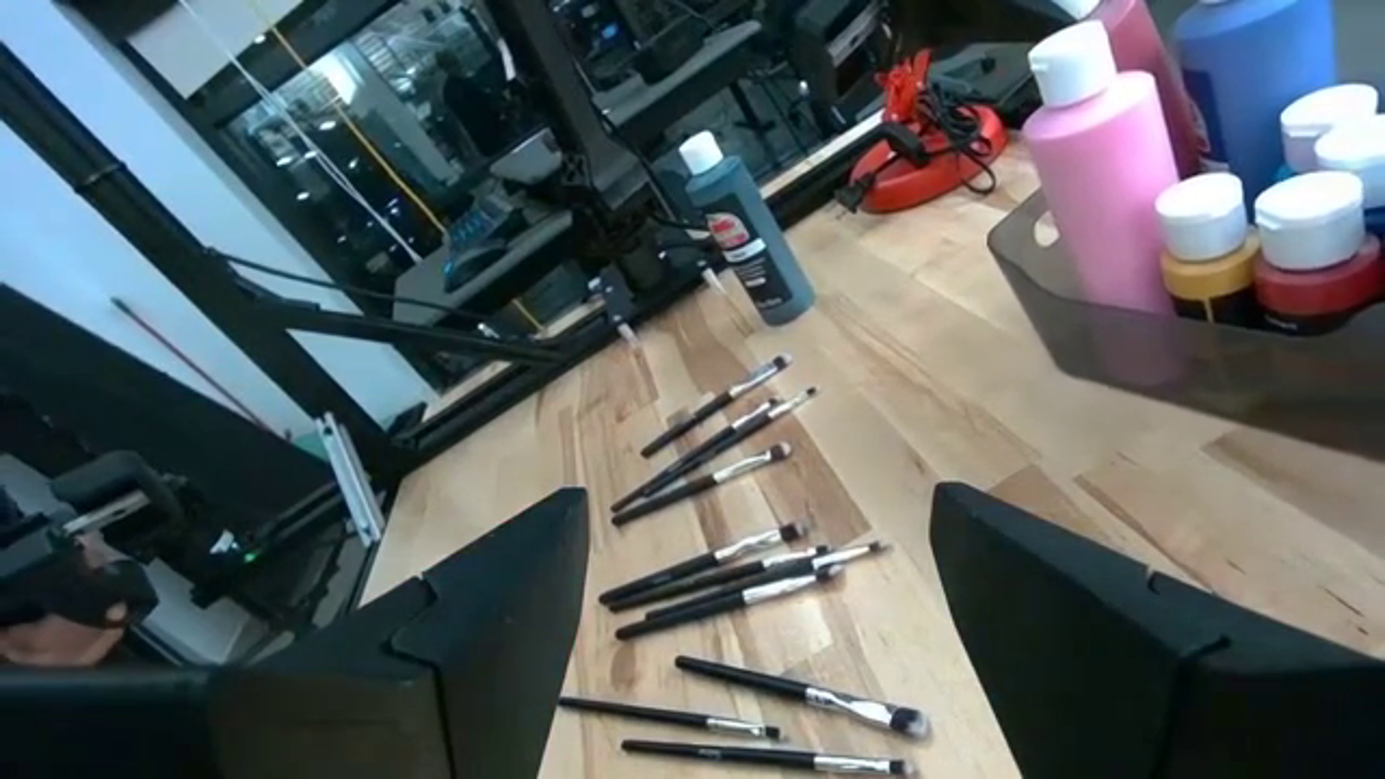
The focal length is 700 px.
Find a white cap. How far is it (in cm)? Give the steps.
Pixel: (1310, 217)
Edge pixels: (1307, 174), (1313, 269)
Size in the image = sqrt((1313 - 1307)^2 + (269 - 174)^2) = 95 px
Actual size ≈ 3.2 cm
Distance from the camera = focal length * actual size / size in the image = 700 * 3.2 / 95 = 23.6 cm
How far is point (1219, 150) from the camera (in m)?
0.30
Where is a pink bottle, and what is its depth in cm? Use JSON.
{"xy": [1137, 44], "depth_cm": 29.1}
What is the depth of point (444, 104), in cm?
350.8
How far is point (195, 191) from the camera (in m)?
3.03
